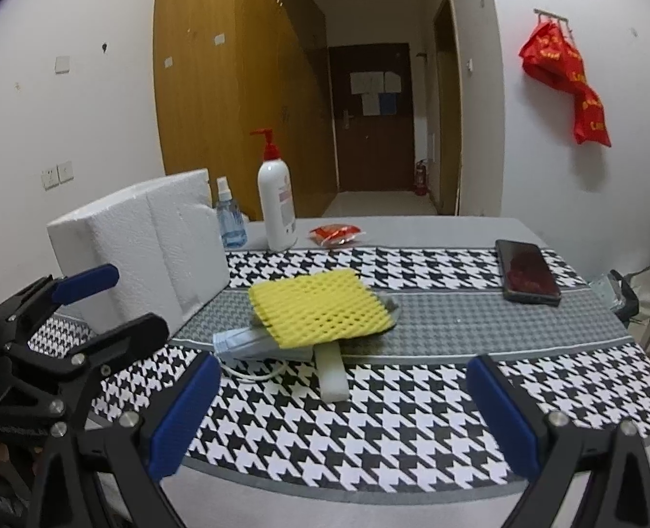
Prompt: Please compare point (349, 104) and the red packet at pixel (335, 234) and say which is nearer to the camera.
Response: the red packet at pixel (335, 234)

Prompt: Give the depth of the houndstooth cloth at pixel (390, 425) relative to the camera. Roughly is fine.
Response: 7 in

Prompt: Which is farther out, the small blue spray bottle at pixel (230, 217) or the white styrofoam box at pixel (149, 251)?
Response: the small blue spray bottle

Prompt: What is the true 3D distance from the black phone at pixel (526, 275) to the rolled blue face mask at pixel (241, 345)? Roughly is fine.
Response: 13 in

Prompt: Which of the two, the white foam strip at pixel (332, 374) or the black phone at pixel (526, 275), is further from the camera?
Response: the black phone

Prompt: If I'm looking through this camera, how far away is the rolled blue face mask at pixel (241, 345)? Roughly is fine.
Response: 9 in

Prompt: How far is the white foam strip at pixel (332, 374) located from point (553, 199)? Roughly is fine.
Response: 58 in

